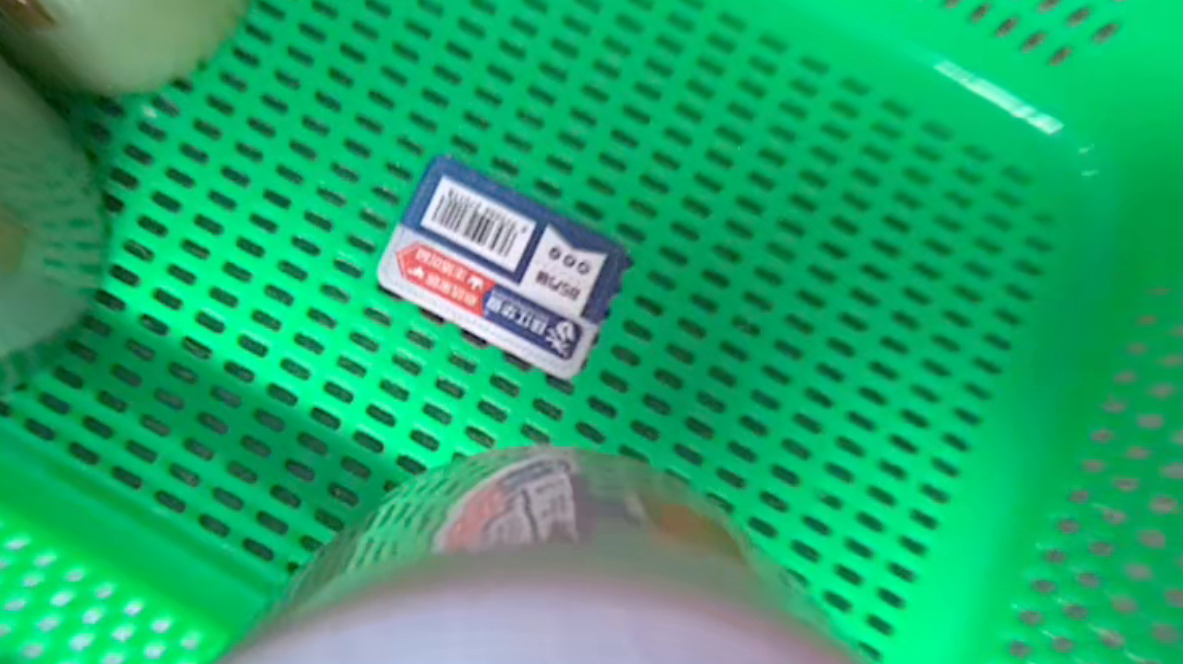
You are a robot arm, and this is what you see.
* **the small sticker seen at x=498, y=263 real width:** 3 cm
* **length estimate for the small sticker seen at x=498, y=263:** 6 cm
* **the small sticker seen at x=498, y=263 depth from viewpoint:** 27 cm
* **measured depth of the basket:** 26 cm
* **3D distance between the small sticker seen at x=498, y=263 and the basket seen at x=1046, y=36:** 14 cm
